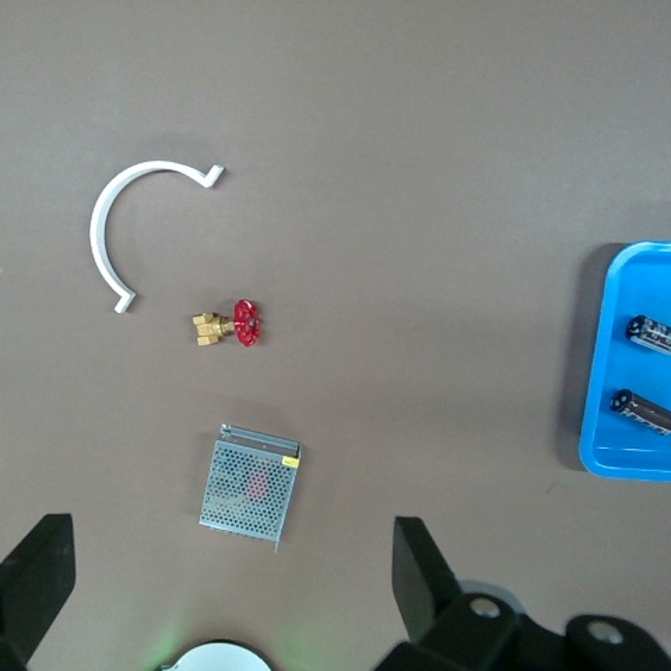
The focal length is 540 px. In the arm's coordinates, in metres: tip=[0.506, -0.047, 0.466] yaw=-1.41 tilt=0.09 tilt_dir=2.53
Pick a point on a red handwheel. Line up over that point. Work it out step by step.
Red handwheel: at (249, 329)
Where the gripper would land: (284, 331)
Gap right in the picture: about -0.037 m
Gap up in the picture: about 0.009 m
Picture right, in the arm's axes = (cos(yaw), sin(yaw)) = (cos(-1.41), sin(-1.41)) = (0.160, -0.987)
Picture up, in the arm's axes = (-sin(yaw), cos(yaw)) = (0.987, 0.160)
Move = gap right * picture right + gap up * picture up = -0.037 * (0.160, -0.987) + 0.009 * (0.987, 0.160) = (0.003, 0.038) m
New position = tip + move = (0.506, -0.047) + (0.003, 0.038) = (0.509, -0.009) m
Length of the move = sqrt(0.003^2 + 0.038^2) = 0.038 m
Lined up before moving (within 0.02 m)? 0.038 >= 0.02, so no
